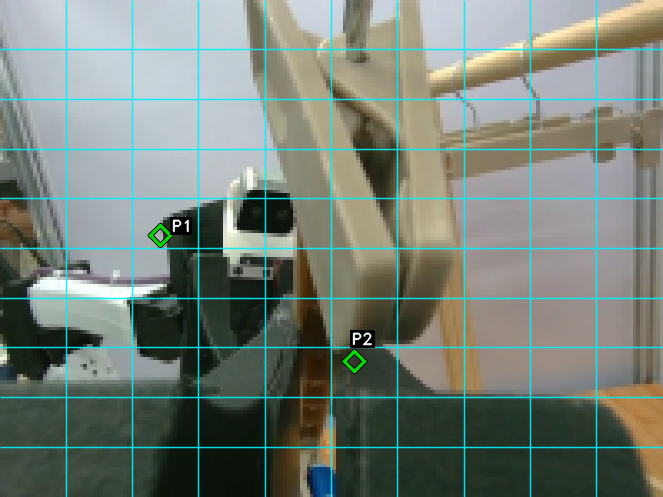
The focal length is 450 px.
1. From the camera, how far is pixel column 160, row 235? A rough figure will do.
778 mm or so.
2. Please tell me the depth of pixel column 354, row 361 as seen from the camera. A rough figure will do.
Maybe 88 mm.
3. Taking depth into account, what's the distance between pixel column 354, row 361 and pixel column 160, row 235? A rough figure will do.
The distance is about 755 mm.
